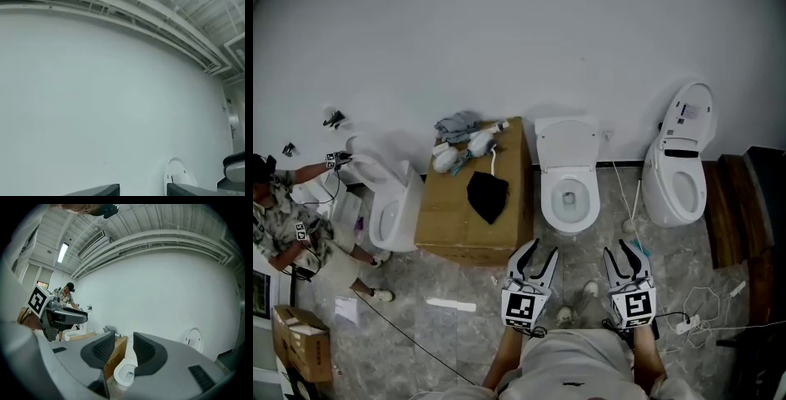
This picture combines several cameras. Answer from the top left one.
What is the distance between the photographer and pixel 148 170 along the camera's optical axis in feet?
3.375

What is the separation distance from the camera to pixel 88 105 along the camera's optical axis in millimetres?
1043

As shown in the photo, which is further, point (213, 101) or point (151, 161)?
point (213, 101)

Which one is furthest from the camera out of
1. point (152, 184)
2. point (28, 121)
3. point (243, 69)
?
point (243, 69)

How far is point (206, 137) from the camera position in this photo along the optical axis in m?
1.577

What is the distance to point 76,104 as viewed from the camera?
1.007m

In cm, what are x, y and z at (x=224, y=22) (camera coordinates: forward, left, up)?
(148.5, -153.2, 130.0)

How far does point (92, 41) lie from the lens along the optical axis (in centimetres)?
130.3

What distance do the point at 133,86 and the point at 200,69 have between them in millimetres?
1728

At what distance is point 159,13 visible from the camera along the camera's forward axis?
1.372 metres

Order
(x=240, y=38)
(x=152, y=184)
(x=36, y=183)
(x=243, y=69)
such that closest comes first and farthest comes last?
1. (x=36, y=183)
2. (x=152, y=184)
3. (x=240, y=38)
4. (x=243, y=69)

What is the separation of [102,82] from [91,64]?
21.0 cm

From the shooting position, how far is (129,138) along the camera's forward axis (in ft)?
3.549

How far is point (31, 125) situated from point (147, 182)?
1.089 metres

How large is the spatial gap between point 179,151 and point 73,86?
1.322 metres

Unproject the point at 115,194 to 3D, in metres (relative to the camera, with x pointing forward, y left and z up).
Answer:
(0.077, 0.008, -0.072)

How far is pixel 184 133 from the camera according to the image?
1392mm

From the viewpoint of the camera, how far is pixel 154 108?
4.347ft

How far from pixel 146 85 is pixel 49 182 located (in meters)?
1.274

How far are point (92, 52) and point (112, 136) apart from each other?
83.7cm

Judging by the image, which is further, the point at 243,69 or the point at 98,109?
the point at 243,69

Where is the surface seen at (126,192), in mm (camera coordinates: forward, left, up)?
(868, -10, -808)

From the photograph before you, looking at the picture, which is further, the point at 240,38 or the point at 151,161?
the point at 240,38
